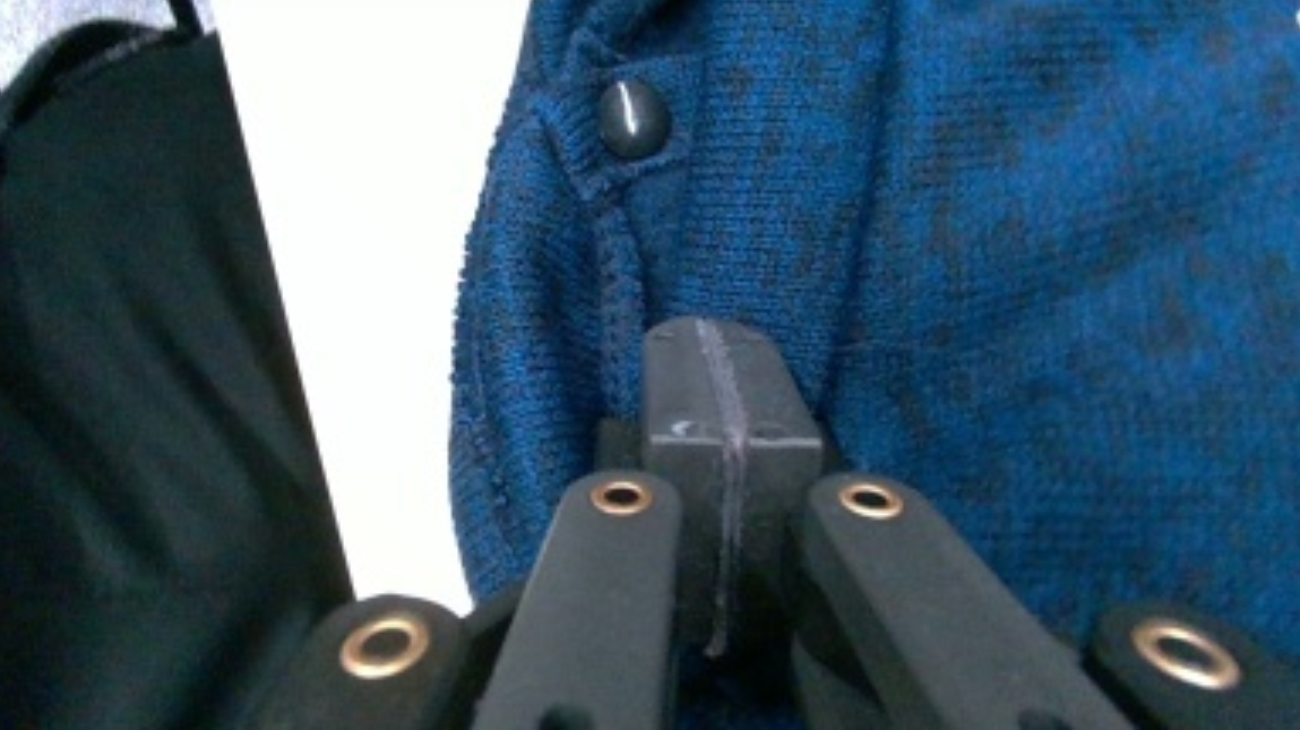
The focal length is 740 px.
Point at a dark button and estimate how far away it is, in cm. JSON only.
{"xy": [636, 120], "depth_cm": 12.9}
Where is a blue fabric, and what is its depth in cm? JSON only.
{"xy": [996, 178], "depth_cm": 11.3}
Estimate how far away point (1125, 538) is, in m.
0.09
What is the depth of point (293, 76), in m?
0.18
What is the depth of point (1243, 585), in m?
0.09
